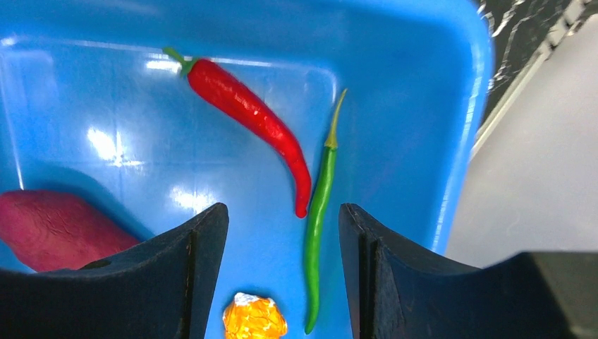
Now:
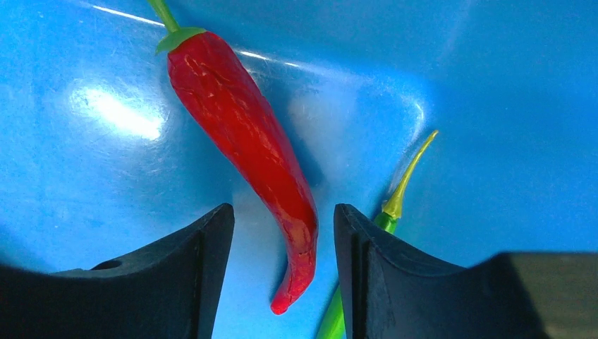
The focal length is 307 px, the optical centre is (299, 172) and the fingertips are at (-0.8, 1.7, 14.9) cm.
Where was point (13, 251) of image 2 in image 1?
[108, 199]
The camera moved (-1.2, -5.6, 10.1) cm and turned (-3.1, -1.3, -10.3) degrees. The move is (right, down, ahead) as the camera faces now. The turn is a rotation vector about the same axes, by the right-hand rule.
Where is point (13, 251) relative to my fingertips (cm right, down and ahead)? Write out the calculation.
Same point in image 1: (108, 199)
Lens distortion: small
Corrected for the turn = (108, 199) rotated by (3.1, 1.3, 10.3) degrees = (117, 149)
Parallax in x = 117 − 13 = 104 px
Pixels from centre = 117 − 299 = -182 px
Depth = (focal length × move right − pixels from centre × move ahead) / parallax = (307 × (-1.2) − (-182) × 10.1) / 104 = (-368.4 − (-1838.2)) / 104 = 1469.8 / 104 = 14.1 cm
Right of the camera ≈ -13.3 cm
Down from the camera ≈ 3.7 cm
Offset = (right, down, depth) − fingertips = (-13.3, 3.7, 14.1) − (-0.8, 1.7, 14.9) = (-12.5, 2.0, -0.8) cm
Is that point where the fingertips would close? no
